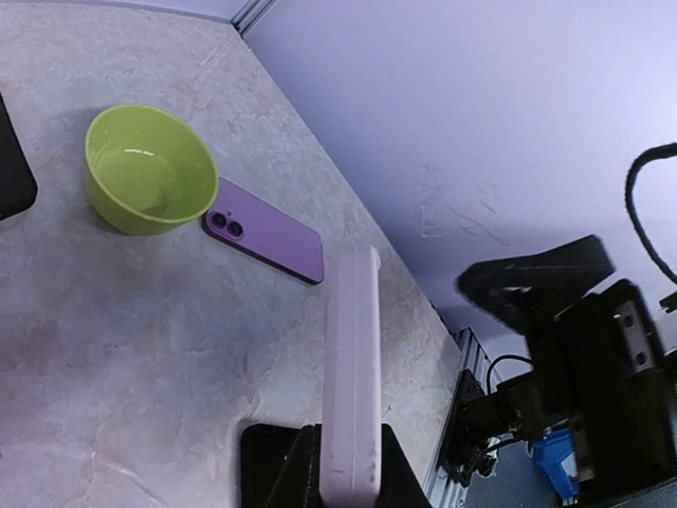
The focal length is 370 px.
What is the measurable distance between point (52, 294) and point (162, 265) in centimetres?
9.4

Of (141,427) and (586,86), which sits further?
(586,86)

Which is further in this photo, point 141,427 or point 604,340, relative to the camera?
point 141,427

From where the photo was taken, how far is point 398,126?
0.596 metres

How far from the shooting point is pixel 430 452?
401 millimetres

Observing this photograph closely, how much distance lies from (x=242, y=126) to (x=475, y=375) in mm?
540

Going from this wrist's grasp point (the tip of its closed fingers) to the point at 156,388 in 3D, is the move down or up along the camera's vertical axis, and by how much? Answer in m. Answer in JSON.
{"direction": "down", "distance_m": 0.039}

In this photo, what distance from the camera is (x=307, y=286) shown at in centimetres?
38.9

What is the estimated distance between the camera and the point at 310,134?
1.857 ft

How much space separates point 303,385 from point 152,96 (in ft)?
1.088

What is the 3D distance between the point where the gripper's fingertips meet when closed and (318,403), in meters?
0.243

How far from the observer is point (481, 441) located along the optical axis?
455 mm

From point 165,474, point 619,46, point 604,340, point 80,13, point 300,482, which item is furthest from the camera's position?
point 619,46

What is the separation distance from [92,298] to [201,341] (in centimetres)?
8.8

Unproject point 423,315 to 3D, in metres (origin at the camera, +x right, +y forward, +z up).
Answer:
(0.128, 0.557, -0.094)

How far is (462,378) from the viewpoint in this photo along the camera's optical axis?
0.551 m

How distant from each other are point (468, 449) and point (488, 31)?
611 mm

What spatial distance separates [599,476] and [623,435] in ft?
0.075

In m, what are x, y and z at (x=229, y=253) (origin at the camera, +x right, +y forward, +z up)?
(-0.100, 0.329, 0.001)

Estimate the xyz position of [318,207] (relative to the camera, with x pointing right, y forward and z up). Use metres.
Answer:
(-0.027, 0.481, 0.060)

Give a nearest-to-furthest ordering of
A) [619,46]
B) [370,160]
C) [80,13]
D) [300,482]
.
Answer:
[300,482] < [80,13] < [619,46] < [370,160]

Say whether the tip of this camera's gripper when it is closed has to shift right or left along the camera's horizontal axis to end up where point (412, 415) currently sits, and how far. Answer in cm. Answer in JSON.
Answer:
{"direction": "right", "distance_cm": 8.5}

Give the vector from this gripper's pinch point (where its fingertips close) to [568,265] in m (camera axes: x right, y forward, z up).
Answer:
(0.102, 0.053, 0.046)

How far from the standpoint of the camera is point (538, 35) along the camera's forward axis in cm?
44.4

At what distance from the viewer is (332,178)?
552 millimetres

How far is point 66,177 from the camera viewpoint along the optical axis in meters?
0.230
